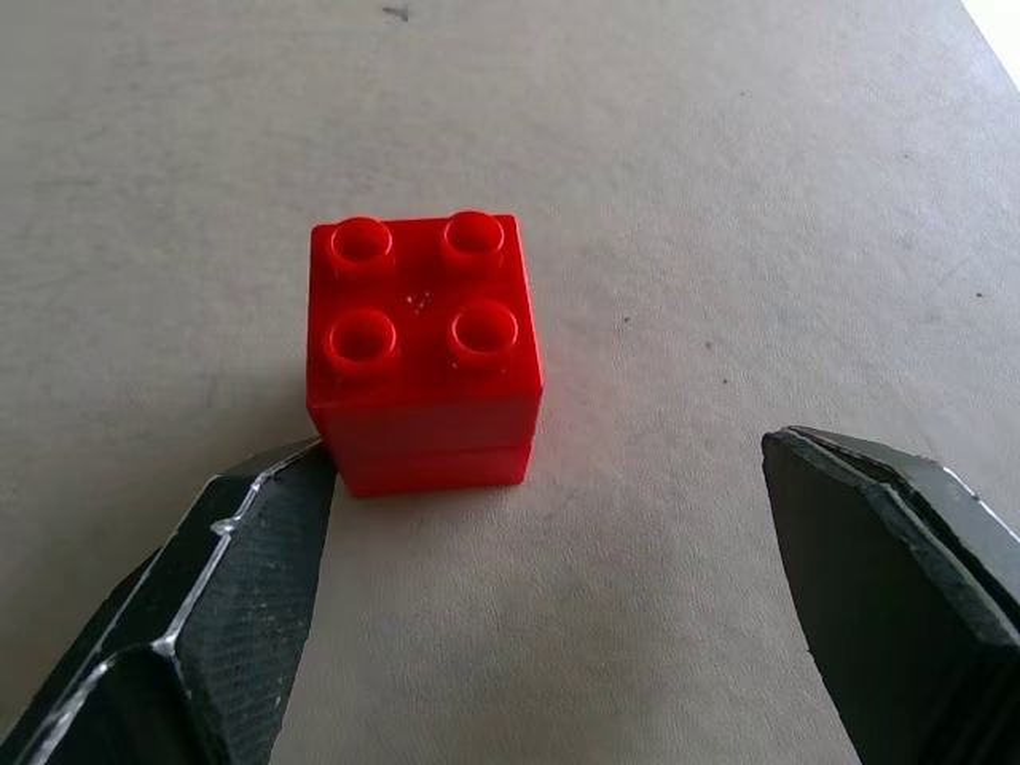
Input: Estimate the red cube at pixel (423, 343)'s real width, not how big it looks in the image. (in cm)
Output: About 2.9 cm.
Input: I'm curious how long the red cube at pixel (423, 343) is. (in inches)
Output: About 1.7 in.
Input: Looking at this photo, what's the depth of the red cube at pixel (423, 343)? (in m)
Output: About 0.084 m.
